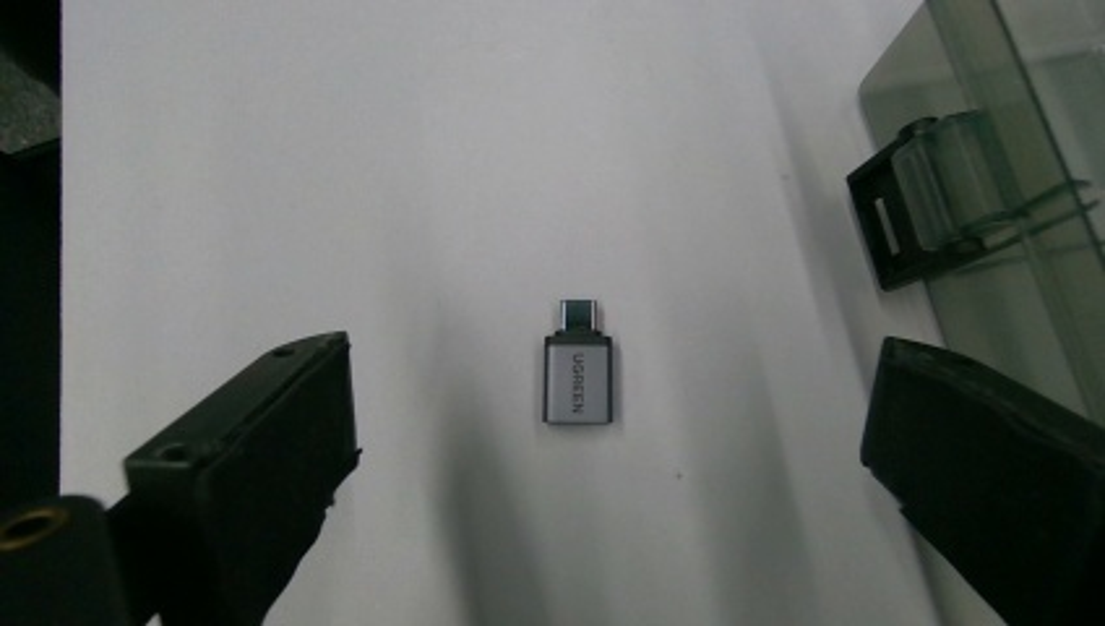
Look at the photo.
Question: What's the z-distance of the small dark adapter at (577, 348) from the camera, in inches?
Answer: about 4.7 in

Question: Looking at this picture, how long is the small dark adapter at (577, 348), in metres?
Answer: about 0.026 m

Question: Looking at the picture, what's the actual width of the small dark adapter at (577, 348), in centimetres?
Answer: about 1.4 cm

